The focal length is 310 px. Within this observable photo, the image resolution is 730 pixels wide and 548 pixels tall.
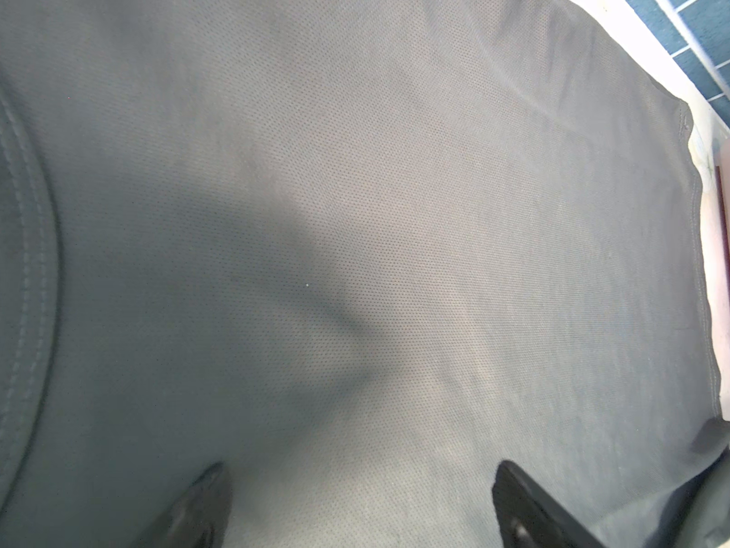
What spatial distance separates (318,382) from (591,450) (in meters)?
0.198

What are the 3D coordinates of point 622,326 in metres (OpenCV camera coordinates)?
(0.198, 0.039, 0.237)

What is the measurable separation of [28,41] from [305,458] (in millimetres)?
146

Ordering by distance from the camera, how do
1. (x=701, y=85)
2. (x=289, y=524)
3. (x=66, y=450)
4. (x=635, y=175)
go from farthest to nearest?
(x=701, y=85) → (x=635, y=175) → (x=289, y=524) → (x=66, y=450)

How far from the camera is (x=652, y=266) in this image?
0.279 metres

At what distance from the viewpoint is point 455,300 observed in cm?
15.5

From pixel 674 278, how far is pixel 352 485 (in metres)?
0.362

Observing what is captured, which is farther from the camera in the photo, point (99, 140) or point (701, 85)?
point (701, 85)

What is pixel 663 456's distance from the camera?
0.245 metres

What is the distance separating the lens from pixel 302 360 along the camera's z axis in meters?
0.113

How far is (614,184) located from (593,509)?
229 millimetres

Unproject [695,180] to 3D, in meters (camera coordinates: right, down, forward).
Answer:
(0.373, -0.098, 0.363)

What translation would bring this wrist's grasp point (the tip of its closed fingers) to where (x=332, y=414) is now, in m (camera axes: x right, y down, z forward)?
(-0.010, -0.007, 0.026)

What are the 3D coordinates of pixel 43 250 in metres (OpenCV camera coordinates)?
(-0.089, -0.006, 0.084)

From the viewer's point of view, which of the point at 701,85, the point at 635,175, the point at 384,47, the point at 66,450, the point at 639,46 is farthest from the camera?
the point at 701,85

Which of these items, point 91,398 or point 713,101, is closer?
point 91,398

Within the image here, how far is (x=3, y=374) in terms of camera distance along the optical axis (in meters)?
0.075

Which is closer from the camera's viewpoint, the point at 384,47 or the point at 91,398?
the point at 91,398

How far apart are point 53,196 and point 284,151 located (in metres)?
0.071

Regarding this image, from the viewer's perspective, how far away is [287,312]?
0.113 m

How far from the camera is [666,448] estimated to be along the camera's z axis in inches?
9.86

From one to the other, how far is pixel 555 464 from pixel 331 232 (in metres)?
0.183

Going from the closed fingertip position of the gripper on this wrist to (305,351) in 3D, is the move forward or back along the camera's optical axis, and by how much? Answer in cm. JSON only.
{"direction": "forward", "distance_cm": 2.4}

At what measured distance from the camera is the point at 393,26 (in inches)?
6.37

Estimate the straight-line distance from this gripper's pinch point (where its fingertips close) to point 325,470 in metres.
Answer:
0.027

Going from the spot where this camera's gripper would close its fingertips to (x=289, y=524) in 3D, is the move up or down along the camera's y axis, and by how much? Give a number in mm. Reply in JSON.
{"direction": "down", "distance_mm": 24}

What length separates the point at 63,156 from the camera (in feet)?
0.293
